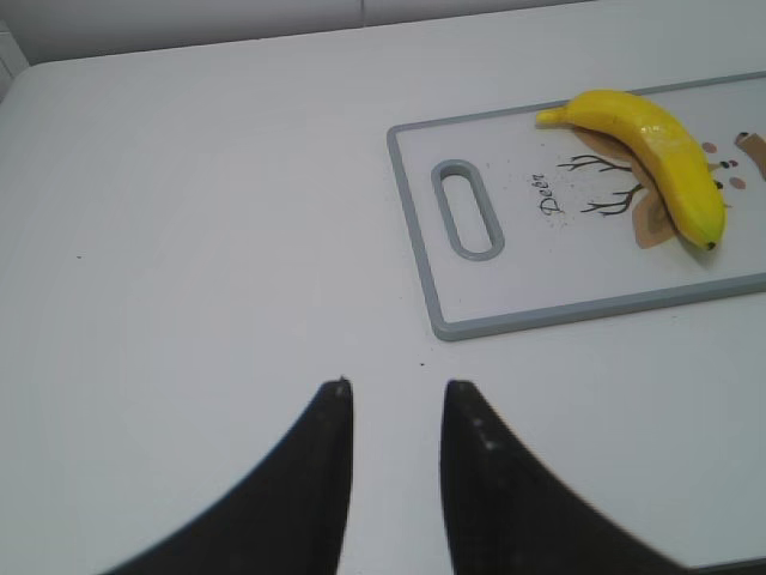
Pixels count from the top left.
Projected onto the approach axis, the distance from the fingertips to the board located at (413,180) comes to 0.383 meters.
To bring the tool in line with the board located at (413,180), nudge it right.
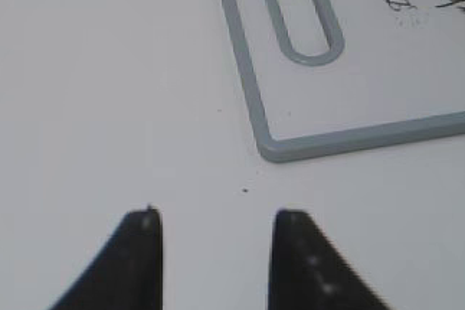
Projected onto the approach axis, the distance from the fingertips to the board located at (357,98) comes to 0.281 meters.
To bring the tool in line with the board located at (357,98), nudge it right.
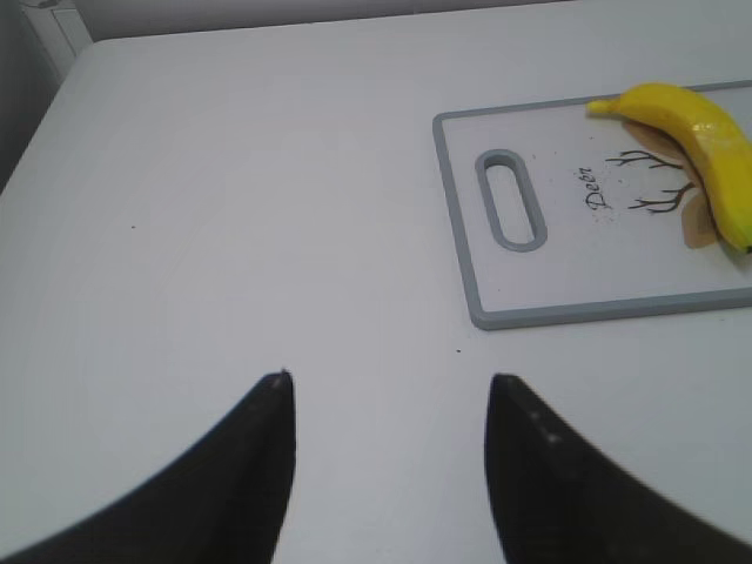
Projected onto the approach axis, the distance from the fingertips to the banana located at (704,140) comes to 0.343 meters.
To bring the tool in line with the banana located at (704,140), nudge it right.
